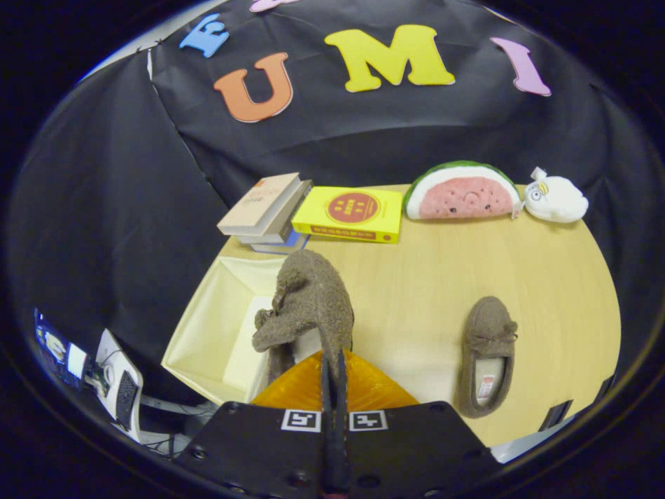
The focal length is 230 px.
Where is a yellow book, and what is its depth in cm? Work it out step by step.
Pixel: (351, 214)
Edge pixels: (299, 207), (401, 218)
Span in the image = sqrt((401 - 299)**2 + (218 - 207)**2) = 103 px
True span ~ 26.3 cm
Distance from the camera = focal length * true span / span in the image = 230 * 26.3 / 103 = 58.7 cm
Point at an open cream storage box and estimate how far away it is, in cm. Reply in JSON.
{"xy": [204, 331], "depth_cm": 33.0}
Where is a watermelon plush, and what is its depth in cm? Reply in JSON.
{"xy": [461, 191], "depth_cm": 44.7}
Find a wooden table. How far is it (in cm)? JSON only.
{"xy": [421, 289], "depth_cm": 41.2}
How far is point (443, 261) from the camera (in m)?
0.45
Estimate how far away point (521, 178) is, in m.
0.62
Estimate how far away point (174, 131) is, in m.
0.67
